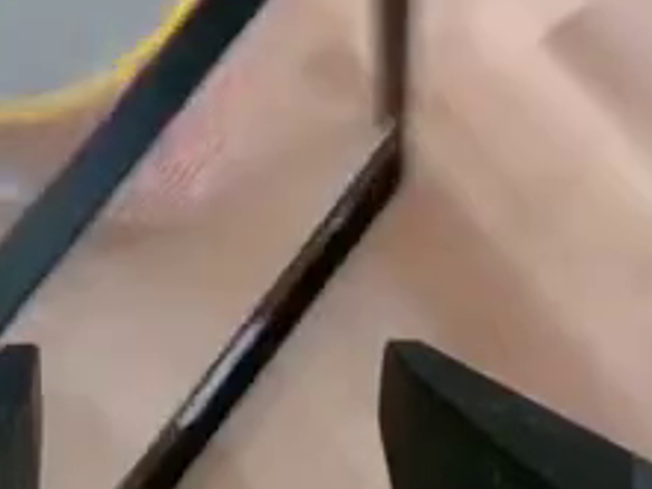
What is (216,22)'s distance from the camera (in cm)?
16.7

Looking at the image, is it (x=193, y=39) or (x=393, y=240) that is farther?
(x=393, y=240)

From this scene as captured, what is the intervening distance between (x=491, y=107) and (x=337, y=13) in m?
0.069

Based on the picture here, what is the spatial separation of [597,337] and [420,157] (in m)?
0.083

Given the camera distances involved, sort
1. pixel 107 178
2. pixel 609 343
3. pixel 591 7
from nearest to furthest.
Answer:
1. pixel 107 178
2. pixel 609 343
3. pixel 591 7

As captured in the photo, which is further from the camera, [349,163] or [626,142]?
[626,142]

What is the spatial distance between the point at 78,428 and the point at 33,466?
0.198 m

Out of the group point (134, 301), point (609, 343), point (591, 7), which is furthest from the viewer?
point (591, 7)

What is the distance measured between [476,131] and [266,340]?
105 mm

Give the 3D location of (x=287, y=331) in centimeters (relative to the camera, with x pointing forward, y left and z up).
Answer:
(33.3, 1.4, -3.0)

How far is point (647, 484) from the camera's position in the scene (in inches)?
3.11

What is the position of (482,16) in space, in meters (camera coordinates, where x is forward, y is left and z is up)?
(0.369, -0.055, 0.084)

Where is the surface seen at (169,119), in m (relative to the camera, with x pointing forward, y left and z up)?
(0.163, 0.027, 0.022)

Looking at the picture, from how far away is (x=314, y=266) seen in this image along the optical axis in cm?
33.5

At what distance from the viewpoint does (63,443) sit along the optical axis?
0.281m

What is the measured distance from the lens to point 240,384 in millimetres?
327

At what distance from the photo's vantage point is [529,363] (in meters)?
0.326

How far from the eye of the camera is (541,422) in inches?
3.52

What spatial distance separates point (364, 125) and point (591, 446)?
0.753ft

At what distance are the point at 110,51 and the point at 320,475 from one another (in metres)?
0.169

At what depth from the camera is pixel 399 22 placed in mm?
249

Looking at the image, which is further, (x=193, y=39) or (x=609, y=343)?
(x=609, y=343)

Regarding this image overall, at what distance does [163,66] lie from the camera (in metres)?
0.165
